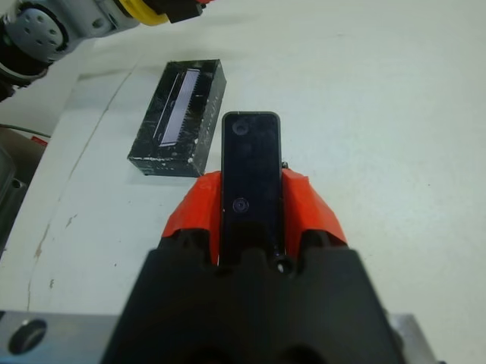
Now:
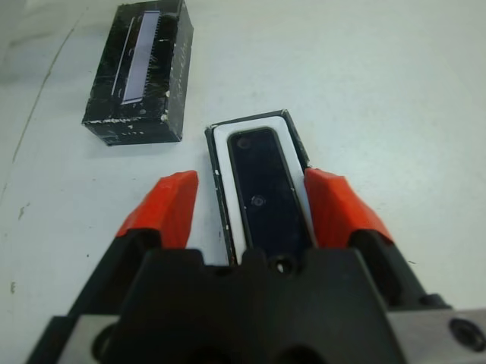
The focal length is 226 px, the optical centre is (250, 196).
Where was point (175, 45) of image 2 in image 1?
[207, 100]
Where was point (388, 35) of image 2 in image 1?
[396, 99]
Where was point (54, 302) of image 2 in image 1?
[83, 299]
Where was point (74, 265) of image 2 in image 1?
[103, 272]
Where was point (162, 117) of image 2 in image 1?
[189, 160]
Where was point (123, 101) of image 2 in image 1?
[161, 144]
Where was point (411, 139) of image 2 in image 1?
[404, 197]
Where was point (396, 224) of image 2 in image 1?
[379, 275]
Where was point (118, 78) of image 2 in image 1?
[159, 124]
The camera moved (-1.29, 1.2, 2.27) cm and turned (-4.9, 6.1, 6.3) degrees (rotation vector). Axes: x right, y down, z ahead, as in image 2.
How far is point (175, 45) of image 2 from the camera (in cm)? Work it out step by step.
In image 1: (207, 100)
Lens distortion: small
With the camera's turn undone = (207, 100) rotated by (4.9, -6.1, -6.3) degrees = (167, 80)
Parallax in y = 80 − 45 = 35 px
Pixels from centre = 80 − 196 = -116 px
Depth = (focal length × move down − pixels from centre × move ahead) / parallax = (226 × 1.2 − (-116) × 2.27) / 35 = (271.2 − (-263.32)) / 35 = 534.52 / 35 = 15.3 cm
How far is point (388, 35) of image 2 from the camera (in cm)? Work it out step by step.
In image 1: (396, 99)
Lens distortion: small
With the camera's turn undone = (396, 99) rotated by (4.9, -6.1, -6.3) degrees = (357, 68)
Parallax in y = 68 − 35 = 33 px
Pixels from centre = 68 − 196 = -128 px
Depth = (focal length × move down − pixels from centre × move ahead) / parallax = (226 × 1.2 − (-128) × 2.27) / 33 = (271.2 − (-290.56)) / 33 = 561.76 / 33 = 17.0 cm
